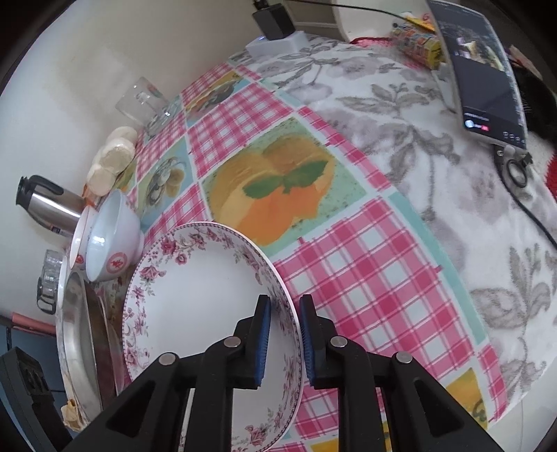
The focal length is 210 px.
<question>How far is point (183, 123) located from point (372, 325)? (Unit: cm)</question>
<answer>36.7 cm</answer>
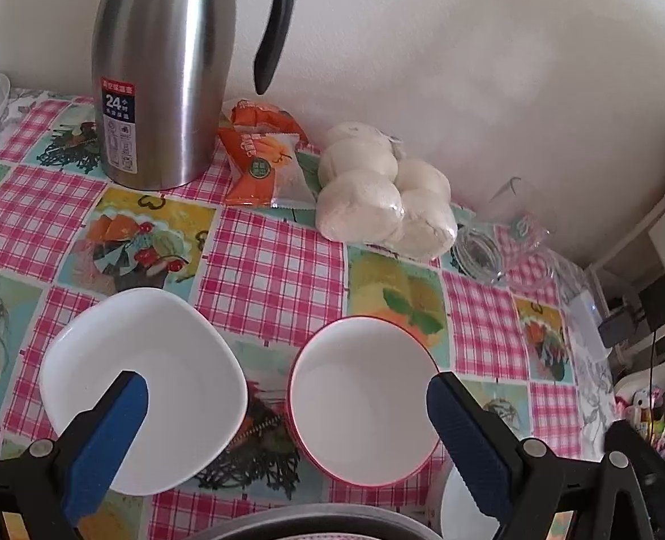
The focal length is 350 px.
<question>How far is point (273, 354) located from point (480, 154)? (Unit: cm)</question>
<answer>40.2 cm</answer>
